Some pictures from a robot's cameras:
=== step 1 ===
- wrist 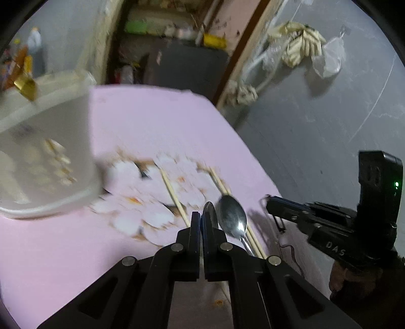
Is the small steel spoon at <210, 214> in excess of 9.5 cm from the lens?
yes
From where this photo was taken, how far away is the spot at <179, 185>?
approximately 20.3 cm
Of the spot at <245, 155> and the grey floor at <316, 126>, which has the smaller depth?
the spot at <245, 155>
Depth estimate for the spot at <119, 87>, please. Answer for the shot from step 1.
approximately 30.7 cm
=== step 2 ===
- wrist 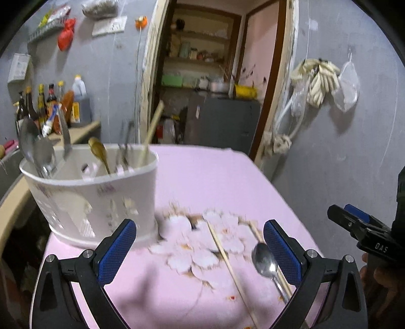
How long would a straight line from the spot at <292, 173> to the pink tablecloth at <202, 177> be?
approximately 69.8 cm
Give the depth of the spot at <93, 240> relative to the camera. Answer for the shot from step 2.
approximately 15.5 cm
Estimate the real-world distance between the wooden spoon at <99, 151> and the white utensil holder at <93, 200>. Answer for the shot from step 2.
approximately 5.9 cm
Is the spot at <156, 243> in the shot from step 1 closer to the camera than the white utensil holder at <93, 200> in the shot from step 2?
no
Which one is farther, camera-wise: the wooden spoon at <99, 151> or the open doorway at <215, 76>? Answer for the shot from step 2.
the open doorway
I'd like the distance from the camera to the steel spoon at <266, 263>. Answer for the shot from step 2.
approximately 17.5 cm
